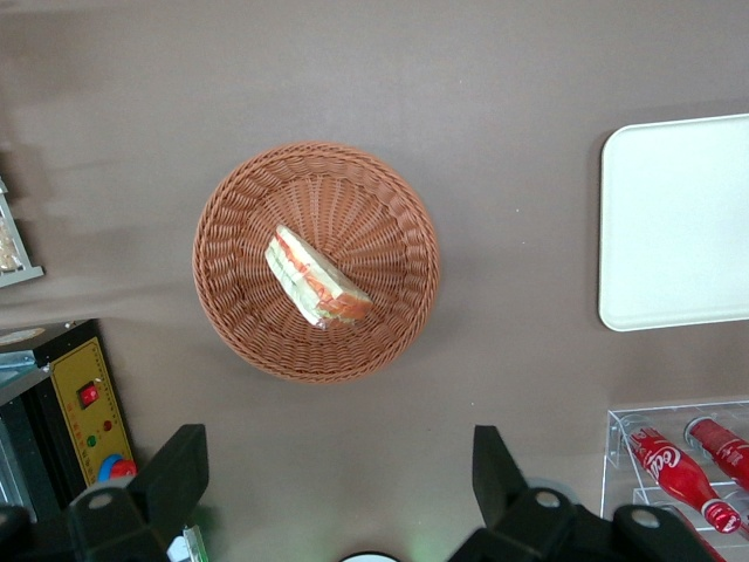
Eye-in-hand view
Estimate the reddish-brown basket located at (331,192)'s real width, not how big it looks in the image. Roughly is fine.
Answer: 29 centimeters, roughly.
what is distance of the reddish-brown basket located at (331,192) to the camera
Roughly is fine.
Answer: Roughly 56 centimeters.
